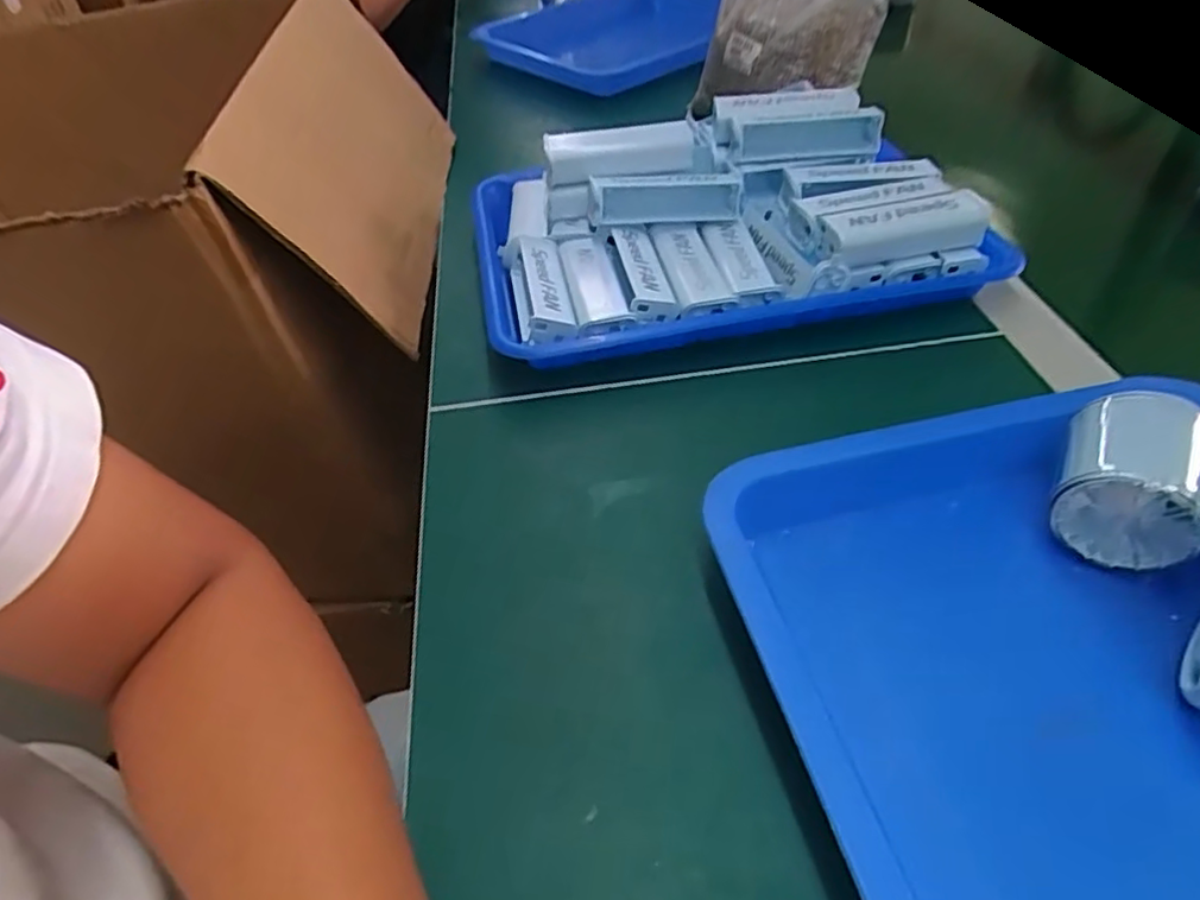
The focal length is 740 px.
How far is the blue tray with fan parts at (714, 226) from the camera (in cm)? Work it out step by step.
Endpoints: (480, 294), (992, 208)
True size ~ 36.3 cm
Size in the image = sqrt((992 - 480)**2 + (294 - 208)**2) = 519 px
Distance = focal length * true size / size in the image = 740 * 36.3 / 519 = 51.8 cm
